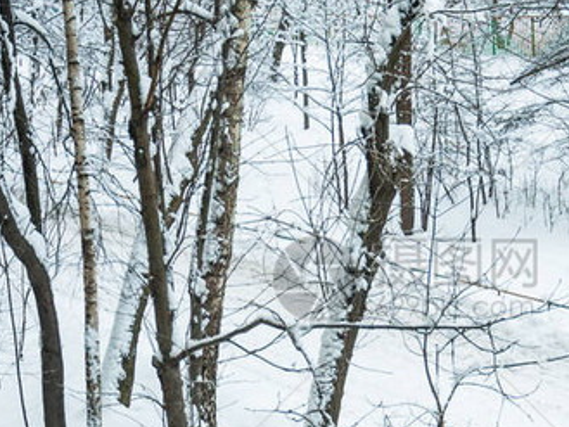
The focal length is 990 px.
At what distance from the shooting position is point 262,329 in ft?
40.6

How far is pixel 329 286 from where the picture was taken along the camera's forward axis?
7.54m

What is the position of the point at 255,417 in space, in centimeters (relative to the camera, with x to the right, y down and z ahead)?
(-27, 191, 929)

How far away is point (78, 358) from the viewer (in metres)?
10.8

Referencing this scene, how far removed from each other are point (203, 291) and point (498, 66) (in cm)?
1105

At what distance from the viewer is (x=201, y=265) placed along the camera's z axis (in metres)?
6.45

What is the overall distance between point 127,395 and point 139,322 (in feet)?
2.29

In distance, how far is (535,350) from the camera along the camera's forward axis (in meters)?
11.1

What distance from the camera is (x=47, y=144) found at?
14587mm

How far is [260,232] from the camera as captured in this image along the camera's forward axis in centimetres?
662

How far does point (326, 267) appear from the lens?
777 centimetres

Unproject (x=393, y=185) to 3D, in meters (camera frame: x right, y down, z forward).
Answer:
(0.79, -0.20, 7.14)

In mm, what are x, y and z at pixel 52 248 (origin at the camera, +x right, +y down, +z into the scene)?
(-2892, 455, 13000)

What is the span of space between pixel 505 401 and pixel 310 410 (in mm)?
2917

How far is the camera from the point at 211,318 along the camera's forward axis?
7342 mm

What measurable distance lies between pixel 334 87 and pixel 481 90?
50.9 inches

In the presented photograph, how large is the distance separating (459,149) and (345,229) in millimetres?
1984
